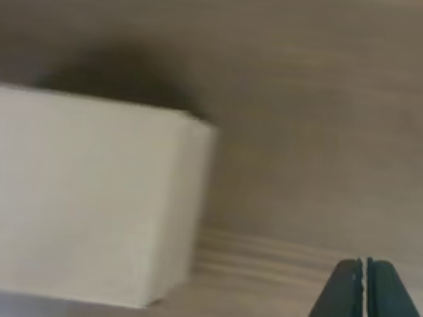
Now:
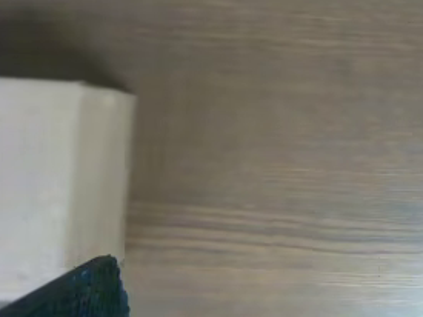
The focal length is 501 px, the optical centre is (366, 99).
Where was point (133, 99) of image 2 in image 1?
[217, 131]
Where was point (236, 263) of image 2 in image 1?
[291, 296]
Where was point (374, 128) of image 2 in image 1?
out of view
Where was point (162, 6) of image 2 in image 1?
[249, 51]
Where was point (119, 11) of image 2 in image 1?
[210, 52]
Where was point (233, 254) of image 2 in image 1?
[289, 287]
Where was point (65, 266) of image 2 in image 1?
[151, 280]
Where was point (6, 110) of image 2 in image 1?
[120, 130]
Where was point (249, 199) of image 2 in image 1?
[310, 235]
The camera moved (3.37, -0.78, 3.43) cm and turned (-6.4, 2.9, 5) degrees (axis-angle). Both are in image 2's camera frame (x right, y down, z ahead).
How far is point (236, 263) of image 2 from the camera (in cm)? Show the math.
Same point in image 1: (291, 296)
Lens distortion: small
Without the rotation = (291, 296) rotated by (6.4, -2.9, -5) degrees = (283, 242)
Shift in x = 283 - 236 = 47 px
Pixels from centre = 283 - 366 = -83 px
Depth = (focal length * move right - pixels from centre * move ahead) / shift = (501 * 3.37 - (-83) * 3.43) / 47 = (1688.37 - (-284.69)) / 47 = 1973.06 / 47 = 42.0 cm
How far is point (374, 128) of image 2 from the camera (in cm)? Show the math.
Same point in image 1: out of view, so can't triangulate
Depth by eye ≈ 43.4 cm
